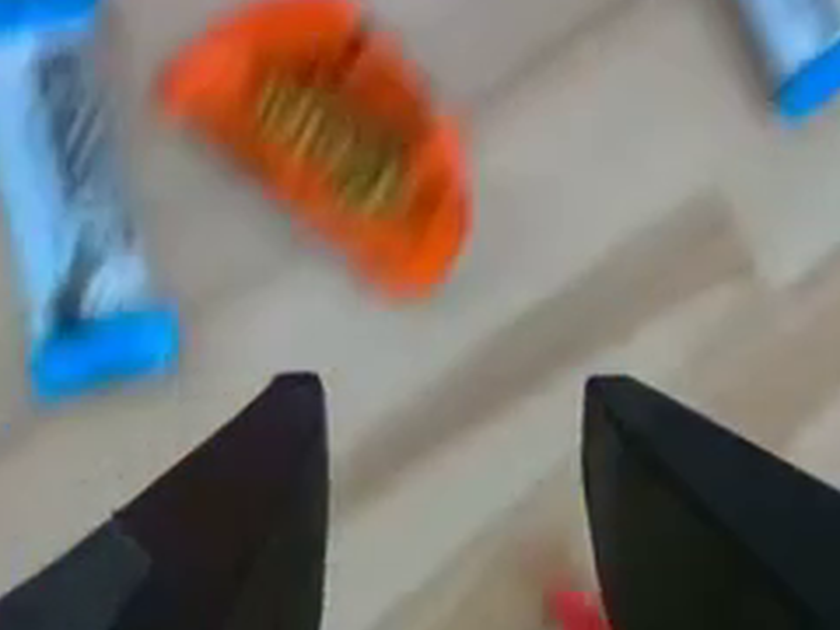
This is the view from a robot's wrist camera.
In this image, is the orange candy located at x=320, y=141 narrower than 2 centimeters? (Y/N)
It may not be in the frame, in which case answer NOT_FOUND.
Answer: N
